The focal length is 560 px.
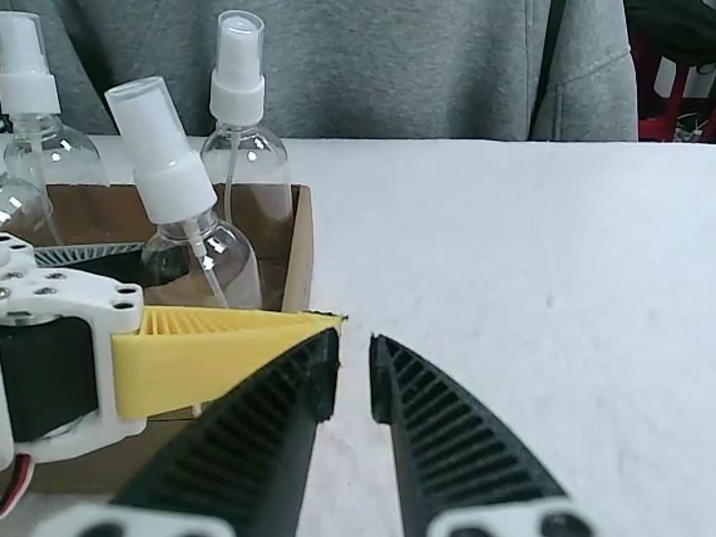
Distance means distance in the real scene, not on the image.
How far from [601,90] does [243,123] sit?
402 mm

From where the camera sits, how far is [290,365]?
4.87 inches

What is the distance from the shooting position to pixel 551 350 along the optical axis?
29.8 cm

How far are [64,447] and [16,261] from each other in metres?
0.052

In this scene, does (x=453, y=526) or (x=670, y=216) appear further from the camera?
(x=670, y=216)

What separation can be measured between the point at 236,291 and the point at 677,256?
29.2 centimetres

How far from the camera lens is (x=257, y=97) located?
25.8 cm

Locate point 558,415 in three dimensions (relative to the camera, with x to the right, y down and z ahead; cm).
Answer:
(9.5, 7.0, 26.4)

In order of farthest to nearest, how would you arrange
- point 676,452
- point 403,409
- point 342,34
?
point 342,34
point 676,452
point 403,409

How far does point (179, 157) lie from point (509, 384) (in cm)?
18.5

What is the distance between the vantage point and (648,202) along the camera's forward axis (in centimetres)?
42.0

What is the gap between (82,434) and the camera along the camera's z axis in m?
0.150

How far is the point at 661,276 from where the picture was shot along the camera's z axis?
1.149 feet

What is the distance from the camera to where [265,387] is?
0.115m

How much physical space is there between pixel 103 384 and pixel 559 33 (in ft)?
1.647

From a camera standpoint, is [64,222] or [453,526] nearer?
[453,526]

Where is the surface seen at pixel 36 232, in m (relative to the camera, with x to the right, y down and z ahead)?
(-0.173, -0.019, 0.315)

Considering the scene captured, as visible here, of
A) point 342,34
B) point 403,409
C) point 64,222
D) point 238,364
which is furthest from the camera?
point 342,34

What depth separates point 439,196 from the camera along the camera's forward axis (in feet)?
1.397

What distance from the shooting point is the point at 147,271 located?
0.737 ft

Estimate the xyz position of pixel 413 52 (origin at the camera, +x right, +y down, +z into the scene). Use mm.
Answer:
(47, -184, 484)

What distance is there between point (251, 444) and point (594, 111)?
53.7cm
